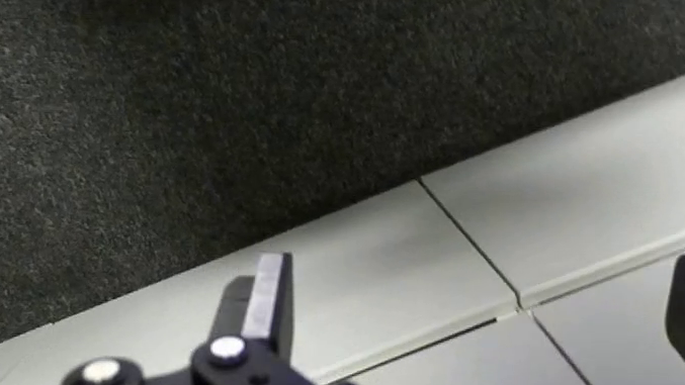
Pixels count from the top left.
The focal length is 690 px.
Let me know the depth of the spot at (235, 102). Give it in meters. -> Approximately 1.138 m
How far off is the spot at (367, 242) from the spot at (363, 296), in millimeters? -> Approximately 184 mm
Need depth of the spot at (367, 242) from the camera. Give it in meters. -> Approximately 0.847 m
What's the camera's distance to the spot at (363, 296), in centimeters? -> Approximately 66.8 cm
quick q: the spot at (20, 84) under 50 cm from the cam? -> Nope
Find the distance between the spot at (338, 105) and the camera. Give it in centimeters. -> Approximately 114.2 cm
